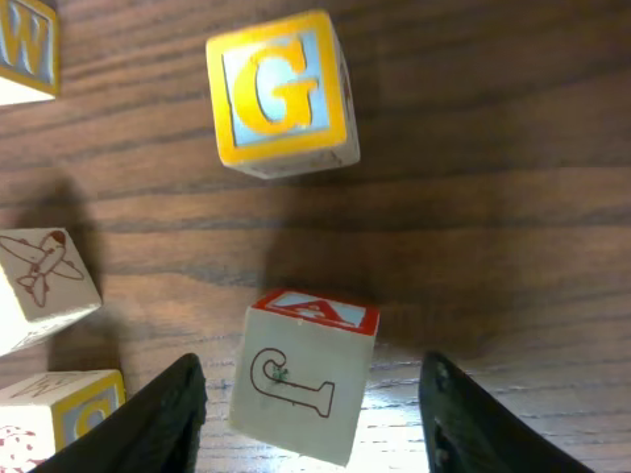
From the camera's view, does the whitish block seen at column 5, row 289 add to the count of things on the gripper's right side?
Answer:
No
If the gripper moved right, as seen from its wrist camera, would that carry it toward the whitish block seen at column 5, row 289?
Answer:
No
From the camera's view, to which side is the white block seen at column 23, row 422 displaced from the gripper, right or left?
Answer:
Left
